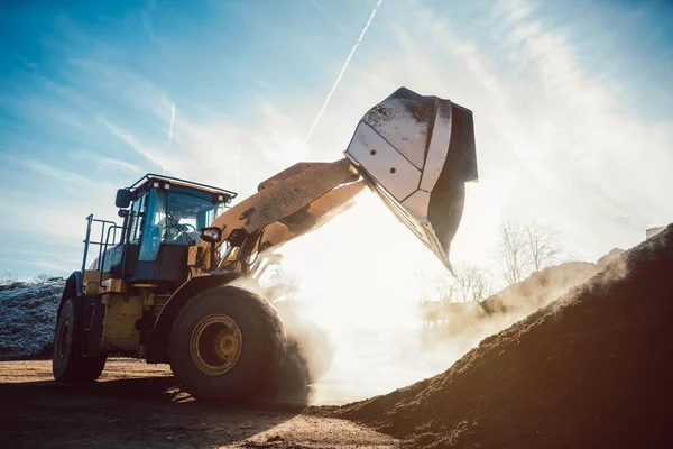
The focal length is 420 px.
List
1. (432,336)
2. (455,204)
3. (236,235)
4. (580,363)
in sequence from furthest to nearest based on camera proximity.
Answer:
(432,336), (236,235), (455,204), (580,363)

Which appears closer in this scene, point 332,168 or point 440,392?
point 440,392

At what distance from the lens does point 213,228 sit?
6.23 meters

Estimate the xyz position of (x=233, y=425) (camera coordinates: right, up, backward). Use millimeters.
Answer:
(-964, -1892, -3936)

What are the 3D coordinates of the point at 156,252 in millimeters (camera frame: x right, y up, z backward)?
(-2938, -449, -6836)

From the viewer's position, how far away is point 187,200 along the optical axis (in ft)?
24.1

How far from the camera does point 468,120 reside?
480 cm

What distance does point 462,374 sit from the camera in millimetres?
4000

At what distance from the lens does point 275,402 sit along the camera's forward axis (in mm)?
5309

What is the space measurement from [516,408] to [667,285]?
5.58 ft

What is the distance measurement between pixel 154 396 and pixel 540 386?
5198 millimetres

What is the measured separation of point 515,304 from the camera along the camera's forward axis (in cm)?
1471

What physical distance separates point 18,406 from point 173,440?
269 cm

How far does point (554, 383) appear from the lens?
3.31m

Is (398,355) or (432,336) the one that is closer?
(398,355)

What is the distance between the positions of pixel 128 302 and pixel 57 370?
97.6 inches

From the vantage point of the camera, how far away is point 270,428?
3.91 meters

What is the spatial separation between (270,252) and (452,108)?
11.5 feet

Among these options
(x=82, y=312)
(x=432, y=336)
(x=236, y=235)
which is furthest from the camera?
(x=432, y=336)

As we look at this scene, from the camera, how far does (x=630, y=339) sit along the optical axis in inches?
129

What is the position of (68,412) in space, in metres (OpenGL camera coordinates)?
(-2.89, -2.03, -4.52)

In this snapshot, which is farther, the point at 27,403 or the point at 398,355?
the point at 398,355

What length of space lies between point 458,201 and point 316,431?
9.30 ft
